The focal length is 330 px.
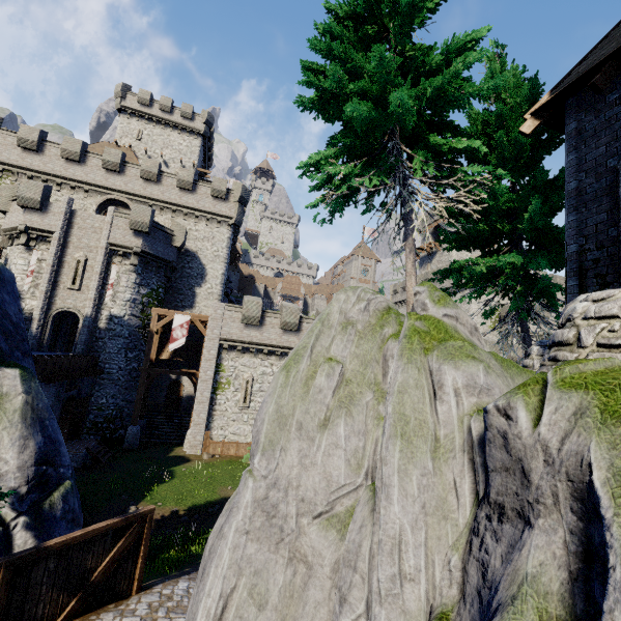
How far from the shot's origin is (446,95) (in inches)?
311

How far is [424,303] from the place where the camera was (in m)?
5.54

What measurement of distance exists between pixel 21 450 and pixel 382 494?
12118 millimetres

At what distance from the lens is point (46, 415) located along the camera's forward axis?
11.6 metres

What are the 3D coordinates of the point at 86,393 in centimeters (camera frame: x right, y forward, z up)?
(-1523, 2285, -568)

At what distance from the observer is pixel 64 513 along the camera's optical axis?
35.7 ft

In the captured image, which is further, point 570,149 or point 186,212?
point 186,212

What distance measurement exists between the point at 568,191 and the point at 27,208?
1212 inches

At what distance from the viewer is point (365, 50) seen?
9.23m

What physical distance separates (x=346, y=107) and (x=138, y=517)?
1052 cm

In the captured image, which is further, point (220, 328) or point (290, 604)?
point (220, 328)

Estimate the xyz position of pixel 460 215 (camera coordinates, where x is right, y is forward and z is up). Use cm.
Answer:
(521, 1143, 329)

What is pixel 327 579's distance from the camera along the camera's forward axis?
3667 millimetres

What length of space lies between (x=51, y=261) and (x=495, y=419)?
29.2 metres

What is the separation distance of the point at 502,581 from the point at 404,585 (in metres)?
1.09

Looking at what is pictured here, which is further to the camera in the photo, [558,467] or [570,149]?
[570,149]

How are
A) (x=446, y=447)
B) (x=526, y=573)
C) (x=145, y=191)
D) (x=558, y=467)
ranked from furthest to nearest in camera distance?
1. (x=145, y=191)
2. (x=446, y=447)
3. (x=558, y=467)
4. (x=526, y=573)

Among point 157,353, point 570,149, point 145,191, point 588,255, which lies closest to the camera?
point 588,255

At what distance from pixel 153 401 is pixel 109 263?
465 inches

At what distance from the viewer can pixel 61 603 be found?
6.68 meters

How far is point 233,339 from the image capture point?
81.2 ft

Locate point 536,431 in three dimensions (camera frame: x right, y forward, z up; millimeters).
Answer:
(1541, 2210, -830)

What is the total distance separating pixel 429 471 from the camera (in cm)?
328
